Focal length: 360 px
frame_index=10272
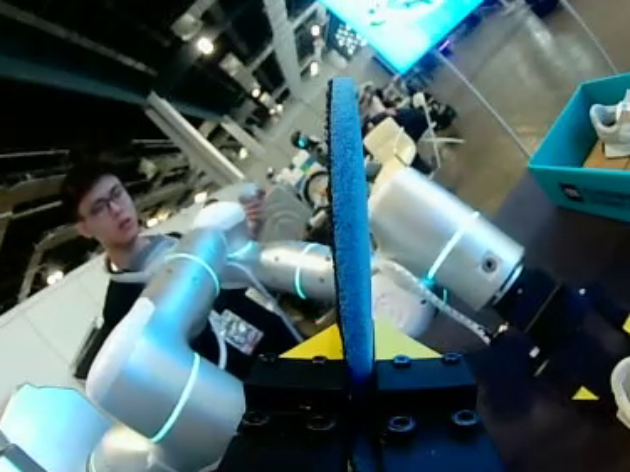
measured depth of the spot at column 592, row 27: 8.0 ft
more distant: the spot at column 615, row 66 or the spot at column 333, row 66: the spot at column 333, row 66
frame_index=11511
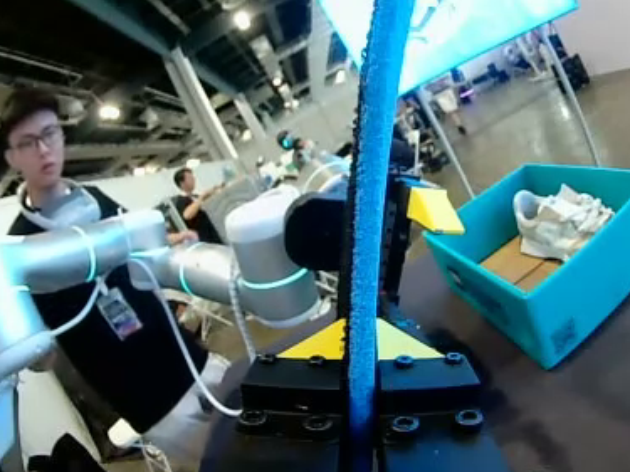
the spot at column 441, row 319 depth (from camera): 2.1 ft
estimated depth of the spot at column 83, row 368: 2.4 ft
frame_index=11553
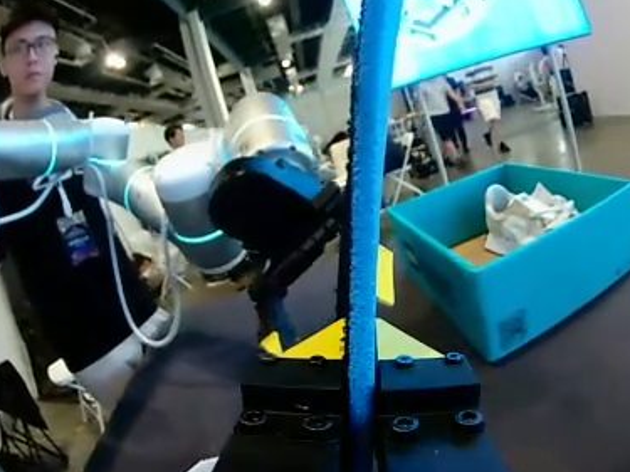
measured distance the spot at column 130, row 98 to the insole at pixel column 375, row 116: 25.4 ft
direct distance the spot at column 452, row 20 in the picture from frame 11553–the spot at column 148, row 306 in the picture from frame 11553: 5.1 ft
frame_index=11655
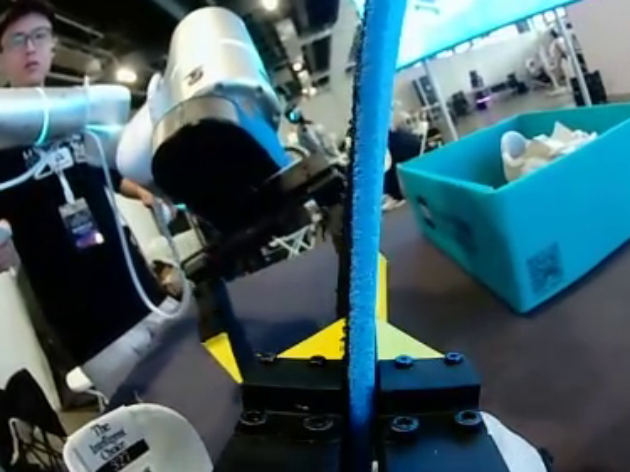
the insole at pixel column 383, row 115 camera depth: 0.2 ft
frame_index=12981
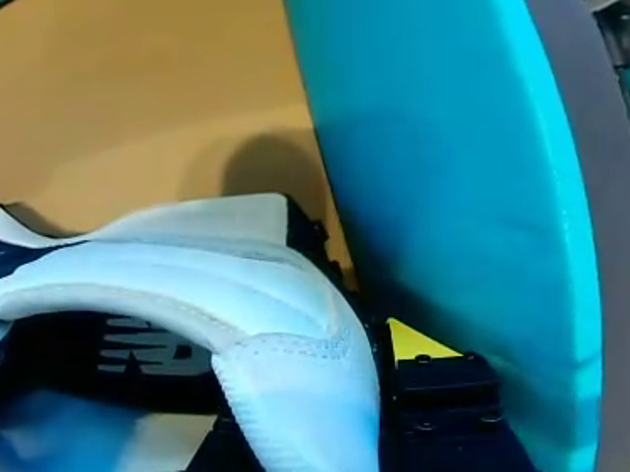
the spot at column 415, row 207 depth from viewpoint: 0.3 ft
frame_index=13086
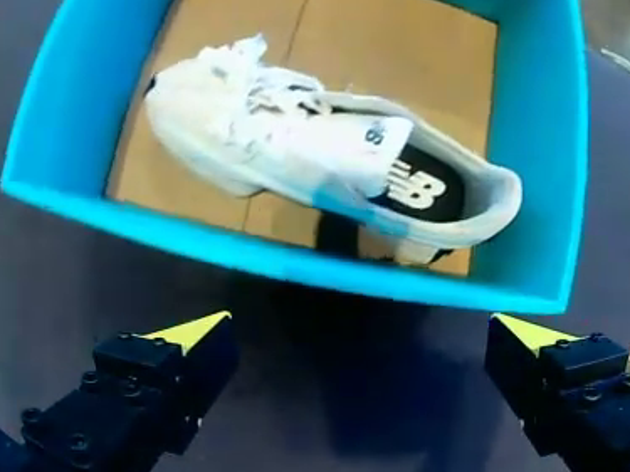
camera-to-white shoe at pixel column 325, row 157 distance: 0.6 ft
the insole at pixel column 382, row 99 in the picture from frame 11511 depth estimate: 0.2 ft
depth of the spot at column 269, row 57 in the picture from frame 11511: 21.2 ft
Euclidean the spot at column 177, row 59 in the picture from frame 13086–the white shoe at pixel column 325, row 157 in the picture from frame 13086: 0.7 ft
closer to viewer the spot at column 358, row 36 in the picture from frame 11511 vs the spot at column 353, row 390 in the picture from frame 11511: the spot at column 353, row 390 in the picture from frame 11511
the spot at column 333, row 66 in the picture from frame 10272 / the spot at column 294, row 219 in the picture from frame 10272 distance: 14.3 ft
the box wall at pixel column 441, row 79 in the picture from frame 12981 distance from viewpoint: 0.2 ft
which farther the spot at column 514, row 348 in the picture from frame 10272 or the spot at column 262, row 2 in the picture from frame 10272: the spot at column 262, row 2 in the picture from frame 10272
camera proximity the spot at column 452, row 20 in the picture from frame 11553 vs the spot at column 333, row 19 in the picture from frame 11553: the spot at column 452, row 20 in the picture from frame 11553
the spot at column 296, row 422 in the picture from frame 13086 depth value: 1.0 ft
